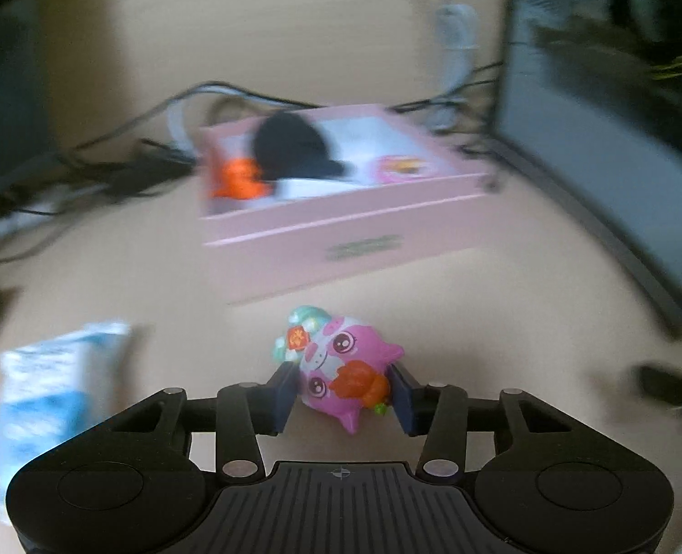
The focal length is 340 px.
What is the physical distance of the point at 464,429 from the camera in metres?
0.075

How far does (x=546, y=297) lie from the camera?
22.9 cm

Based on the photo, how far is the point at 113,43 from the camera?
281mm

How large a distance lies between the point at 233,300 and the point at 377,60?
0.373 metres

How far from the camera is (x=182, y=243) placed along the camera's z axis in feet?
0.929

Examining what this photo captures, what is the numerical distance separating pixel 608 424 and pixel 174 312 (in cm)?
30.3

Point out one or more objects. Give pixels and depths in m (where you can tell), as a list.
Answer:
- box (339, 232): 0.216 m
- packet (52, 387)
- pink toy (345, 371): 0.132 m

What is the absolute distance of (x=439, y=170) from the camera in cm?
27.6

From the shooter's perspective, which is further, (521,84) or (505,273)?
(521,84)

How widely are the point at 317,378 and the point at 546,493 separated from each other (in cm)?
10.1

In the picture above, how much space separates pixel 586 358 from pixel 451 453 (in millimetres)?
189

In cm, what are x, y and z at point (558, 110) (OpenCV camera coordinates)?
(23.9, -18.6, 28.7)

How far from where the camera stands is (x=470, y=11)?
0.350 meters

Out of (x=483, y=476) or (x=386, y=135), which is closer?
(x=483, y=476)

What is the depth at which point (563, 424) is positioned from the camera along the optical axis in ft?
0.227

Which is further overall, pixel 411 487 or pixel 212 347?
pixel 212 347

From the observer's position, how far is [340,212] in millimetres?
208

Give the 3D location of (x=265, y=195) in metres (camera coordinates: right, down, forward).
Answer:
(-0.070, -0.076, 0.307)
